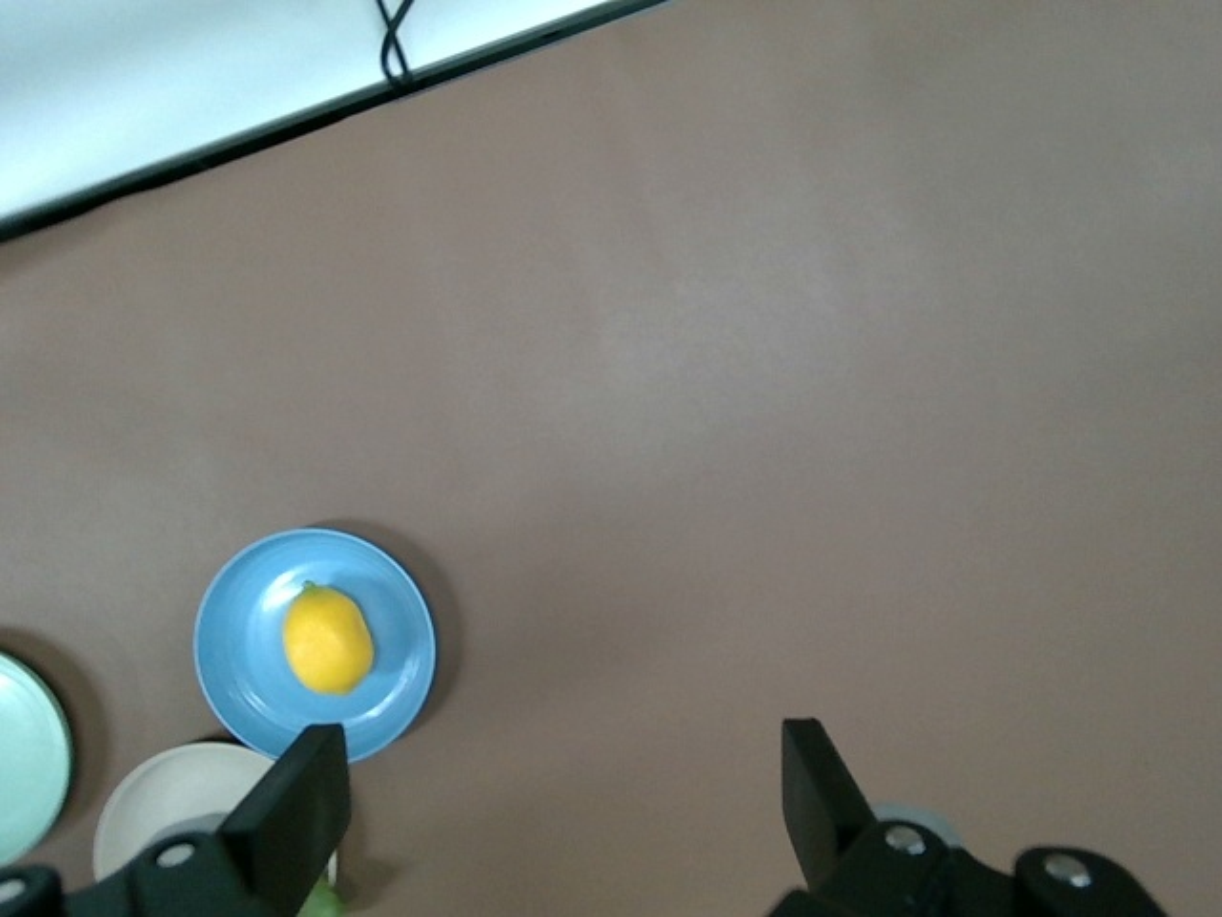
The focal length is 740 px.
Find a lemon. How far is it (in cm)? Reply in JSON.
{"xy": [327, 635], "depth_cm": 56.3}
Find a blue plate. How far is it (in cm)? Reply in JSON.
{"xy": [245, 671], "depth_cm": 61.8}
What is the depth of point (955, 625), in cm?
62.0
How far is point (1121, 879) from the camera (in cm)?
9.4
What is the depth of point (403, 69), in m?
0.61
